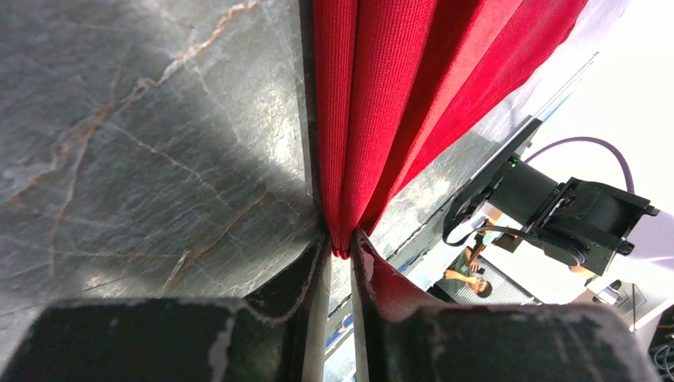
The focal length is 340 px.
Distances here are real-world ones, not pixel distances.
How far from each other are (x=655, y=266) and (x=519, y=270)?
3.82 m

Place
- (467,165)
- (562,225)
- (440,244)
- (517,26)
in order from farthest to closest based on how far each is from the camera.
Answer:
1. (440,244)
2. (562,225)
3. (467,165)
4. (517,26)

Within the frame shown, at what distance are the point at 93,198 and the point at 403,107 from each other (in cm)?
8.6

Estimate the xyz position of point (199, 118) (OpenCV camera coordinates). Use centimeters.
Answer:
(-2.8, -1.5, 6.7)

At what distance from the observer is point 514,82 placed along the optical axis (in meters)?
0.22

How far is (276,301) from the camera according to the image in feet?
0.24

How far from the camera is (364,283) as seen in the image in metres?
0.09

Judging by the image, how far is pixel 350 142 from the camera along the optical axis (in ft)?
0.34

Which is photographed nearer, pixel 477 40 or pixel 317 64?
pixel 317 64

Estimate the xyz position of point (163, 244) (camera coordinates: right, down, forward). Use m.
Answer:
(-0.043, 0.012, 0.081)

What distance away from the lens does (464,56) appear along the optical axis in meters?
0.12

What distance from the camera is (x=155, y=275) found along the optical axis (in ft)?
0.28

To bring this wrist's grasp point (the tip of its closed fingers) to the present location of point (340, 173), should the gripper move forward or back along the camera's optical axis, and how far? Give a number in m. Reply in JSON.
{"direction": "back", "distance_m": 0.038}

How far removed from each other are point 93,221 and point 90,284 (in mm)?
18

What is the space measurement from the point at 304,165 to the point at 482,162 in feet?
0.95

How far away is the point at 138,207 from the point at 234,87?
31 mm

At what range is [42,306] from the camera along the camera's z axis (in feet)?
0.22

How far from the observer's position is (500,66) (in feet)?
0.59

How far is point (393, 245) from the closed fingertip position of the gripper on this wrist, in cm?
13.2

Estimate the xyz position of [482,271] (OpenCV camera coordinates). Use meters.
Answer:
(1.657, 0.940, 4.041)

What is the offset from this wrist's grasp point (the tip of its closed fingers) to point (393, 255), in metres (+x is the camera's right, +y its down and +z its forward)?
(0.045, 0.036, 0.144)

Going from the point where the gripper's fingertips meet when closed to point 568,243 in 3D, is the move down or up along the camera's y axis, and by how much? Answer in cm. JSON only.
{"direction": "down", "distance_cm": 3.3}

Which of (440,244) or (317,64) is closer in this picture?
(317,64)

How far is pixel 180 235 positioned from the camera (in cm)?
8.4

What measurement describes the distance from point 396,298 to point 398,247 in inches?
8.70

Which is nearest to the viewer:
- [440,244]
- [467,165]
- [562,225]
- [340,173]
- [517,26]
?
[340,173]

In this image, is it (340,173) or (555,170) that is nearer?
(340,173)
